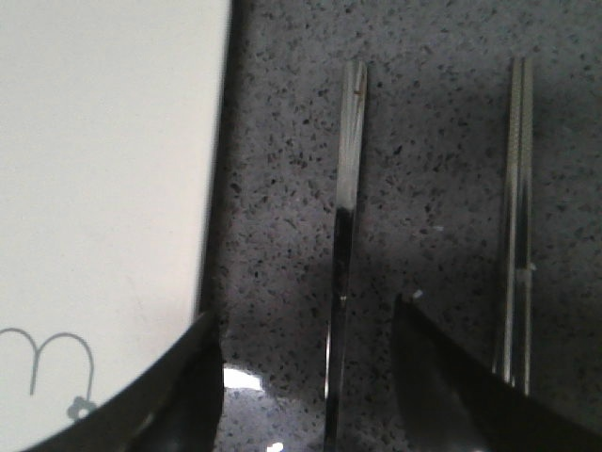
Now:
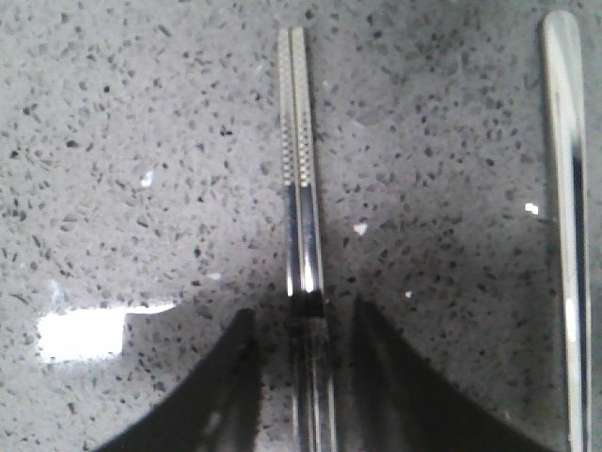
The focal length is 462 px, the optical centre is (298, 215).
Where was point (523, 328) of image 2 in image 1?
out of view
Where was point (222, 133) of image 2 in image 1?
[461, 122]
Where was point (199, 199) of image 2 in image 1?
[437, 167]
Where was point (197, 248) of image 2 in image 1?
[429, 203]
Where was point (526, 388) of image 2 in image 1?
out of view
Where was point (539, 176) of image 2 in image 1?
out of view
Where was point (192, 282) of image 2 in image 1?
[422, 228]
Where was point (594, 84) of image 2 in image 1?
out of view
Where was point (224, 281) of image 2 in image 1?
[447, 231]
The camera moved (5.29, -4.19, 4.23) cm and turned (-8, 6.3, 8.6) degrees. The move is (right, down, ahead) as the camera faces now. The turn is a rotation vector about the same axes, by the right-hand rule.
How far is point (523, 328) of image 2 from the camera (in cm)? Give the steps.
Match in image 1: out of view, so can't triangulate
Depth: about 12.5 cm
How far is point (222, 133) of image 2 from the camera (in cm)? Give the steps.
Match in image 1: (461, 122)
Lens distortion: small
Corrected for the turn = (461, 122) rotated by (8, -6.3, -8.6) degrees = (391, 36)
Disparity in x = 391 - 222 = 169 px
Pixels from centre = 391 - 298 = 93 px
Depth = (focal length * move right - pixels from centre * move ahead) / disparity = (462 * 5.29 - 93 * 4.23) / 169 = (2443.98 - 393.39) / 169 = 2050.59 / 169 = 12.1 cm
